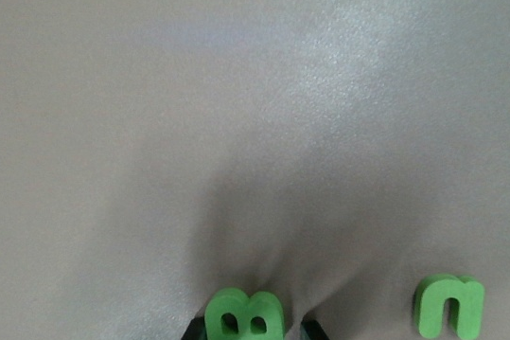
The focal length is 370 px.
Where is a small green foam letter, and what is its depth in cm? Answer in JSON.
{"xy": [465, 293], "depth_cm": 13.8}
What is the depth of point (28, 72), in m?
0.14
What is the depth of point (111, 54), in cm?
14.0
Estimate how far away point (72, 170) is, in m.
0.15
